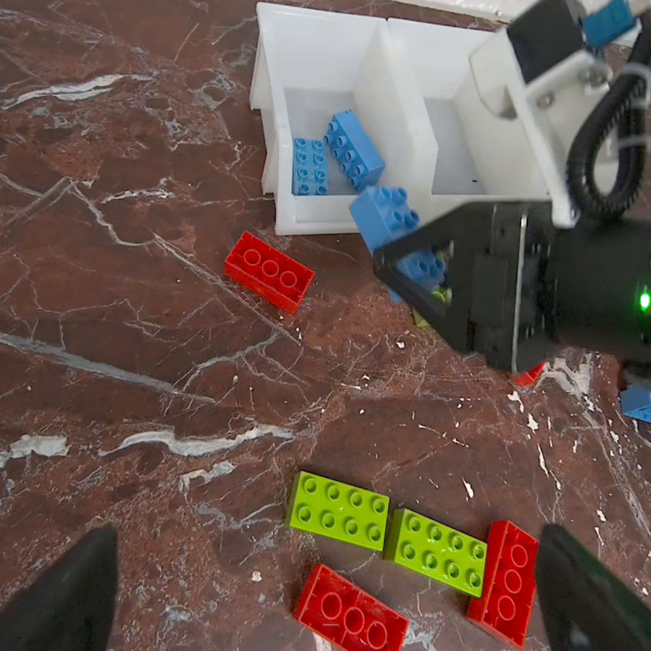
**Question:** Does the green lego at (424, 546) have to shift right or left so it's in the horizontal middle of the photo?
**Answer:** left

**Question:** where is the red cube lego at (339, 611) relative to the green lego at (424, 546) in camera left/right, up/down, forward/back terms? Report lengths in centimeters. Positive means right and down and forward.
**Answer:** (-5.7, 2.0, -3.2)

